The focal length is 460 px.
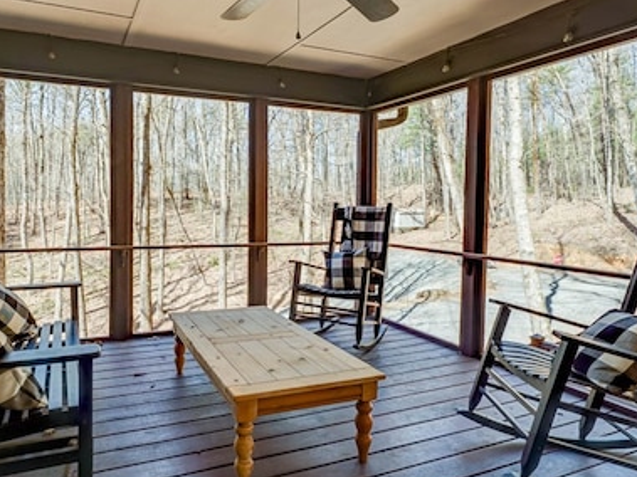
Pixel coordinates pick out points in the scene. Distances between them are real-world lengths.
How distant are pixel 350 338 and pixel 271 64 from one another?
8.45ft

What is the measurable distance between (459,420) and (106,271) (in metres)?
2.82

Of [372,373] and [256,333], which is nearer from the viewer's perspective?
[372,373]

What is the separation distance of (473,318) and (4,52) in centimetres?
413

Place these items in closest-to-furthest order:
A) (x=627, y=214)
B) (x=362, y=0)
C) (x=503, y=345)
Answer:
1. (x=362, y=0)
2. (x=503, y=345)
3. (x=627, y=214)

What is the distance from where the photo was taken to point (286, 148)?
4.79m

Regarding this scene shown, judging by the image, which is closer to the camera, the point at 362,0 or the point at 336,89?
the point at 362,0

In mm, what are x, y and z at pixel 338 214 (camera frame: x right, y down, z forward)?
(164, -245, 4494)

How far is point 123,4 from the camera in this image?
9.18 ft

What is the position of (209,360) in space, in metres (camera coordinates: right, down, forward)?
(-0.54, 0.59, 2.24)

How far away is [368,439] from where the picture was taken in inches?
87.7

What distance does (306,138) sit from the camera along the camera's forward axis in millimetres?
4935

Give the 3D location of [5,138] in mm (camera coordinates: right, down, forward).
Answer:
(-2629, -840, 3525)

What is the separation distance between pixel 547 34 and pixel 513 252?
1.61 m

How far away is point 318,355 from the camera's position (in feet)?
7.87

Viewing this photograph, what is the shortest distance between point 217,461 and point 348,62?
11.4ft

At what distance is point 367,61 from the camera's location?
167 inches

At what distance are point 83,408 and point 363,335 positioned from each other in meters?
2.85

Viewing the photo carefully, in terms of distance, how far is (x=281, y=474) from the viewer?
2.10 m

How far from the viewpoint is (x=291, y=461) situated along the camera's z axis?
2.21 meters

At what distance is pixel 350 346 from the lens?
3.90m

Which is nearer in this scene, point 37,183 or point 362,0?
point 362,0

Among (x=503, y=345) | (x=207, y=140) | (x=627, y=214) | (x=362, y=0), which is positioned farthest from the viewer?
(x=207, y=140)
